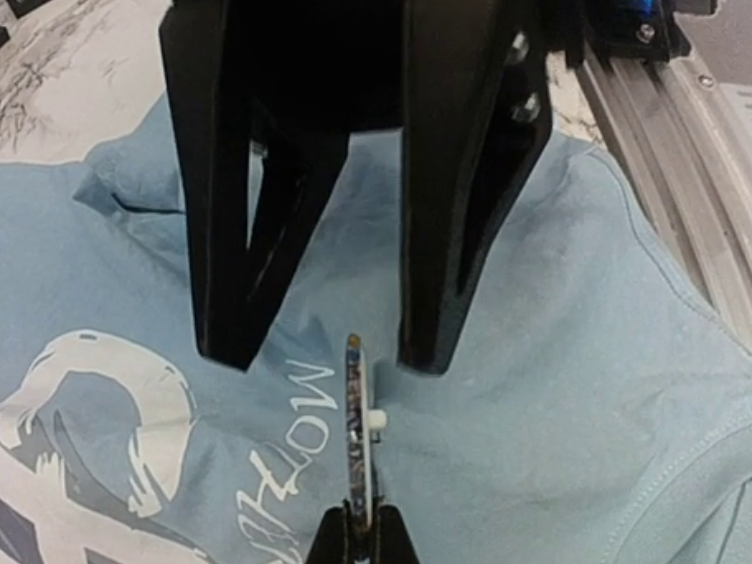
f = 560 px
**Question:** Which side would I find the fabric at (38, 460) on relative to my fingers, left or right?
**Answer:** left

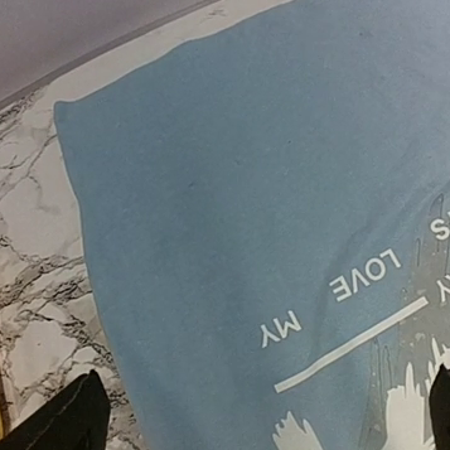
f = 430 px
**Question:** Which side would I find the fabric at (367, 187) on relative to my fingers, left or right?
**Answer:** right

